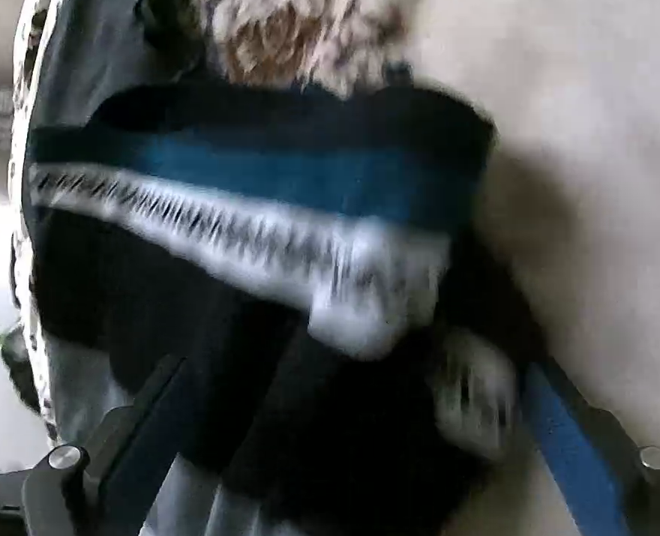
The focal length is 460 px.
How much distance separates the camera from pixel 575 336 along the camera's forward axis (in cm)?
11.4

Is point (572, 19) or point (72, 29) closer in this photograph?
point (572, 19)

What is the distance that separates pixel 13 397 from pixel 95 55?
6.759ft

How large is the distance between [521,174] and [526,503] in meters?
0.10

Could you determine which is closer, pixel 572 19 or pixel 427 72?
pixel 572 19

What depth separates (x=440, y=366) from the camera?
11.2 centimetres

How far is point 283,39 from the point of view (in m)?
0.19

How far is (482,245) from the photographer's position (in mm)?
129

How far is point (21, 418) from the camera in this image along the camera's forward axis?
170.2 cm

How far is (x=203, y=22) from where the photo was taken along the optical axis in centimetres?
23.2

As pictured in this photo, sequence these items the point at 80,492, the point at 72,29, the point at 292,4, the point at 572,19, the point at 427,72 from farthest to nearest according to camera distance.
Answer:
1. the point at 72,29
2. the point at 292,4
3. the point at 427,72
4. the point at 572,19
5. the point at 80,492

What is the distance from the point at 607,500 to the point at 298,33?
19.4cm

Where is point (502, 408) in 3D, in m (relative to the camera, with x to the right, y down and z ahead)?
(0.044, 0.037, 0.110)

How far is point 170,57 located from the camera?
23.4cm

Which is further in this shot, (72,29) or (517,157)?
(72,29)

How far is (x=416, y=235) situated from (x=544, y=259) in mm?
49

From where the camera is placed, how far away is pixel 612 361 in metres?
0.11

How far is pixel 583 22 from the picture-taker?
9.8 centimetres

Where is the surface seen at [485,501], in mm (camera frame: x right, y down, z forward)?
(51, 80, 136)

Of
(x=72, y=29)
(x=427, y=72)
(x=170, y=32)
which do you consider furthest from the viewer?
(x=72, y=29)

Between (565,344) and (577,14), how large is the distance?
92 mm

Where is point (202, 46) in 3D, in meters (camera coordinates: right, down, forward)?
(-0.074, -0.123, 0.233)
